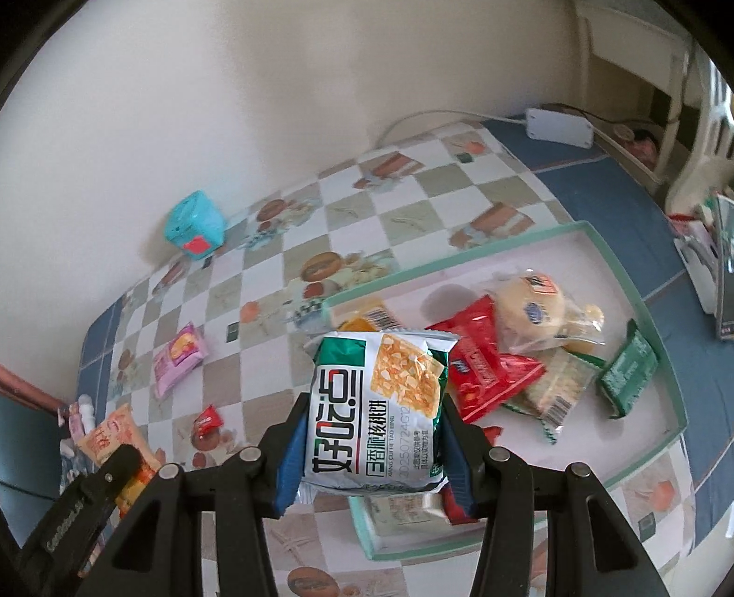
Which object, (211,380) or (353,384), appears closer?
(353,384)

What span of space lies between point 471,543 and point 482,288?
0.714 feet

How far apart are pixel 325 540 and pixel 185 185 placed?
0.528 metres

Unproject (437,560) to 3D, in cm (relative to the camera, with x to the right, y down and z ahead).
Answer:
(5.5, 20.2, 14.8)

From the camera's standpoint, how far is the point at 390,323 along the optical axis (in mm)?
225

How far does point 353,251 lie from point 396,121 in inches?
9.86

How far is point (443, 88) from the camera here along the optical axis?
0.360 m

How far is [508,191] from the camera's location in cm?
31.0

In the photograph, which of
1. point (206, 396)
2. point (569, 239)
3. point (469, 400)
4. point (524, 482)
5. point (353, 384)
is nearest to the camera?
point (524, 482)

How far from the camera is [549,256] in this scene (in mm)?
251

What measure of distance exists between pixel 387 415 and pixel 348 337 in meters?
0.034

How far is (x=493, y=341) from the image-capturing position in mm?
187

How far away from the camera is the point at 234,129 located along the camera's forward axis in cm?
34.9

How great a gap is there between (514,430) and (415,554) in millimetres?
122

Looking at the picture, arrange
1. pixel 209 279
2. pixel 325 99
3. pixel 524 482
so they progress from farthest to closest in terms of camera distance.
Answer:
pixel 209 279
pixel 325 99
pixel 524 482

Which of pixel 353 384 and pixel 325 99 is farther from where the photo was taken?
pixel 325 99

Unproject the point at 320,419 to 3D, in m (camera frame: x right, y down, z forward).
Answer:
(-0.017, 0.043, 0.096)

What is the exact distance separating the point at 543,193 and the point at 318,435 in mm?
361

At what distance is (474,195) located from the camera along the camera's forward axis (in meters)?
0.321

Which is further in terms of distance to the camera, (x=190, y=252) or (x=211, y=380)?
(x=190, y=252)

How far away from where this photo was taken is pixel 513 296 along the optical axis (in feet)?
0.639

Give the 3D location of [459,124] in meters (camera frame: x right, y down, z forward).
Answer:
(0.151, -0.292, 0.398)

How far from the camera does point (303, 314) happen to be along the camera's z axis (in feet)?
1.002
